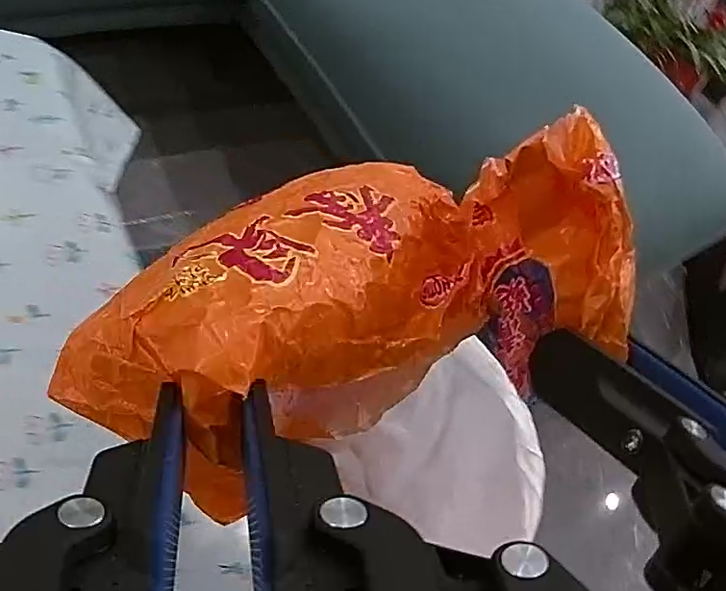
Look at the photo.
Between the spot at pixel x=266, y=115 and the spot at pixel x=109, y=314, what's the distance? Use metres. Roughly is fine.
1.09 m or so.

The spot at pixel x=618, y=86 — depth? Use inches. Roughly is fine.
It's roughly 34 in from the lens.

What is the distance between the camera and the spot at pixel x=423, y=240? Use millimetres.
Roughly 163 mm.

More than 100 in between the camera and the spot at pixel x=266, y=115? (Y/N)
N

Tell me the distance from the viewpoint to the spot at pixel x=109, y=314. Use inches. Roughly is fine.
5 in.

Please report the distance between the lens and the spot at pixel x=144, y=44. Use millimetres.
1132 mm.

